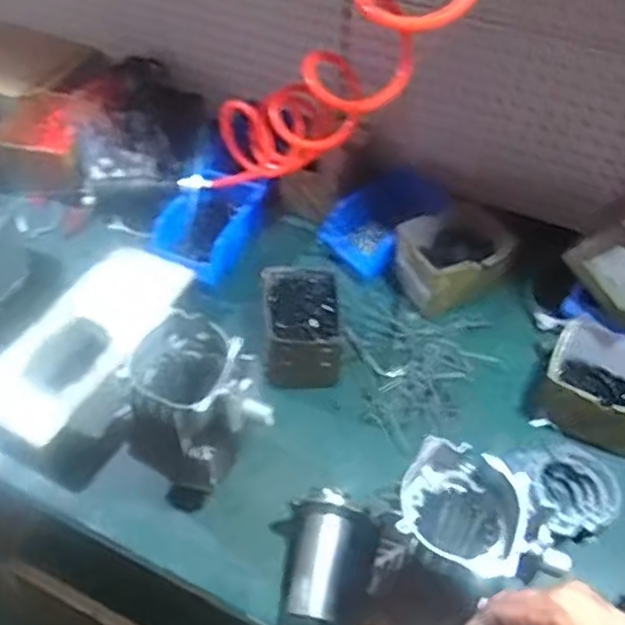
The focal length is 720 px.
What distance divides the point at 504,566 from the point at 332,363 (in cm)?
36.6

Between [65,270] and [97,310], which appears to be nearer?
[97,310]

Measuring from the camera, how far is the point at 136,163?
47.75 inches

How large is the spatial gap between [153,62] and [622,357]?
926 mm

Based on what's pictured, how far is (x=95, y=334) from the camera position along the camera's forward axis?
0.970 m

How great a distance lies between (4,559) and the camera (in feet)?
4.525

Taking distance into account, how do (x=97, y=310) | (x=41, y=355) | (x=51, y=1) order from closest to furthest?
(x=41, y=355) → (x=97, y=310) → (x=51, y=1)

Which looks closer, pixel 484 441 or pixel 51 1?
pixel 484 441

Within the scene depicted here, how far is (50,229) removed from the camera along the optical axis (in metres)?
1.144

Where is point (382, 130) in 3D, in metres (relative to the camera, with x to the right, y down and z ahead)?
(0.114, -0.296, 1.186)

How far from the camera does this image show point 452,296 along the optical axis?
1.008 metres

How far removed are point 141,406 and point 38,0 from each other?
100.6cm

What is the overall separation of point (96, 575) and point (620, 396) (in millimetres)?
1004

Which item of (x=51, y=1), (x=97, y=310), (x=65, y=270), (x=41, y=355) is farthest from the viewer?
(x=51, y=1)

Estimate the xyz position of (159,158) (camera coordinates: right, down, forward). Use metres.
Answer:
(-0.263, -0.264, 1.242)

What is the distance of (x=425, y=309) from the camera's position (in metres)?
1.050

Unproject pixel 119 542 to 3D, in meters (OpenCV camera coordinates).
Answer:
(-0.235, 0.280, 0.870)

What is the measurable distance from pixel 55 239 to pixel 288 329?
45.4 centimetres

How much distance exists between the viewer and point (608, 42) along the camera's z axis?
36.83 inches

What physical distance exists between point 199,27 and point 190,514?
80.1 cm

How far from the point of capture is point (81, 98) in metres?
1.153

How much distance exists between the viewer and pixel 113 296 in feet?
3.338
